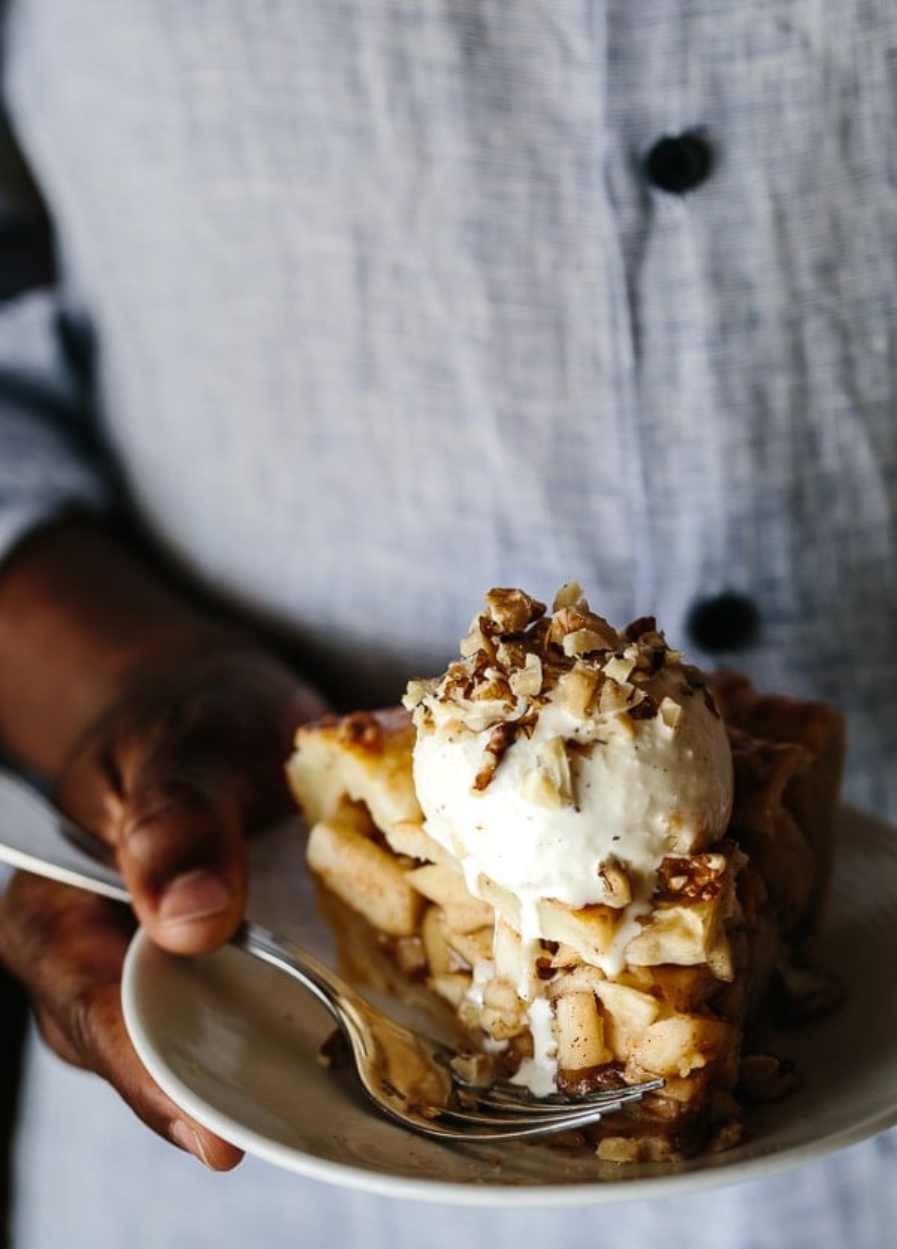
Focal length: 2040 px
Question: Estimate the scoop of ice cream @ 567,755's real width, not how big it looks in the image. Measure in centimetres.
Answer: About 5.9 cm.

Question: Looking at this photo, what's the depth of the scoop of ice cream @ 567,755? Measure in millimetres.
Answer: About 369 mm.

